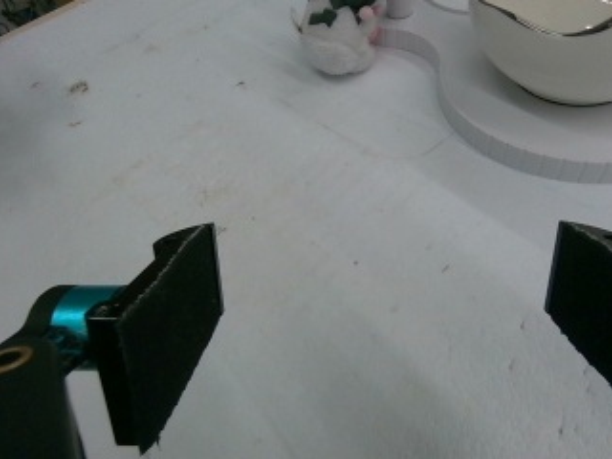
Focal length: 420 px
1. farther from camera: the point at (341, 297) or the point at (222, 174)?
the point at (222, 174)
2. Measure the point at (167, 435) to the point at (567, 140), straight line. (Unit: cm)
24.0 cm
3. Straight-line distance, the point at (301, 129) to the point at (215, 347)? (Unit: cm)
15.2 cm
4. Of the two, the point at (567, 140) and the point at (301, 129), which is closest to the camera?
the point at (567, 140)
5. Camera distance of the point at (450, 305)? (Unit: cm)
18.4 cm
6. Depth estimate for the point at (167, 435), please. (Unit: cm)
17.6 cm
